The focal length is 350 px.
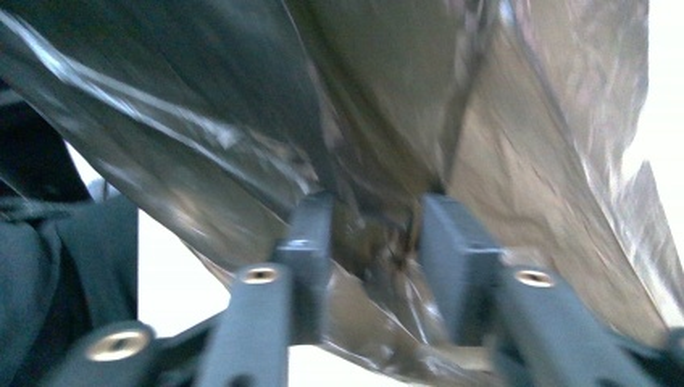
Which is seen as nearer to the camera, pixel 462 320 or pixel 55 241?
pixel 462 320

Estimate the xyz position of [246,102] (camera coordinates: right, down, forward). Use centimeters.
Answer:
(-2.7, -2.6, 10.0)

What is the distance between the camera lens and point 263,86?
0.316 ft

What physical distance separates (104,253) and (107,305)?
49mm

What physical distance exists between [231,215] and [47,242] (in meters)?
0.31

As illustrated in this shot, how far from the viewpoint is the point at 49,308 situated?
0.27 m

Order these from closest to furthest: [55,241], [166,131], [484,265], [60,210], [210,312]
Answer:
1. [484,265]
2. [166,131]
3. [210,312]
4. [55,241]
5. [60,210]

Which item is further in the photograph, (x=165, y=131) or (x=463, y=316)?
(x=165, y=131)

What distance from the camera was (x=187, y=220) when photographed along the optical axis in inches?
4.78

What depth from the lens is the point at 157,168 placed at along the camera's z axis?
11.4cm

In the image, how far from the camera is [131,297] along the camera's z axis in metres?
0.30

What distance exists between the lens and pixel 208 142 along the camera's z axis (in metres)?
0.11

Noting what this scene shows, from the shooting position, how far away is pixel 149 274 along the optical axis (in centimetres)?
20.5

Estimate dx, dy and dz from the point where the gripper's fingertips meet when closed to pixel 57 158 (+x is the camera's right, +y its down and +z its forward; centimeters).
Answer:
(-37.7, -5.1, 33.8)

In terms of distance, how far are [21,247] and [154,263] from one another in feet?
0.62

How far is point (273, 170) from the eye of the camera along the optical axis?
4.39 inches

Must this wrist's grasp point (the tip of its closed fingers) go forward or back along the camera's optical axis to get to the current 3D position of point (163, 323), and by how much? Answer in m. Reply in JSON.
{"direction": "forward", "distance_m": 0.070}

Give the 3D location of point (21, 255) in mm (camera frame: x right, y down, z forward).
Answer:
(-270, 53, 294)

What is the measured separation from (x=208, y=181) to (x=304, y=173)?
3.2cm

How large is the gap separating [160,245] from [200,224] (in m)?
0.12

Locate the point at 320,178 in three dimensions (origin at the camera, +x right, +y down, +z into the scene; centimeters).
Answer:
(-0.7, -0.5, 11.2)

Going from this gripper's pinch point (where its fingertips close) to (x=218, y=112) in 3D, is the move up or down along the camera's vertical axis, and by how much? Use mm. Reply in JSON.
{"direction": "up", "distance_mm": 31}

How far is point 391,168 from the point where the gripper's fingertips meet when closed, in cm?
1.6

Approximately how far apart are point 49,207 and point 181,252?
31.0cm

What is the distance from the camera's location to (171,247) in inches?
8.50

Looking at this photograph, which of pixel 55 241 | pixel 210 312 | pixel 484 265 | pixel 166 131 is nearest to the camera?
pixel 484 265

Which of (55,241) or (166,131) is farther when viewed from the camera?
(55,241)
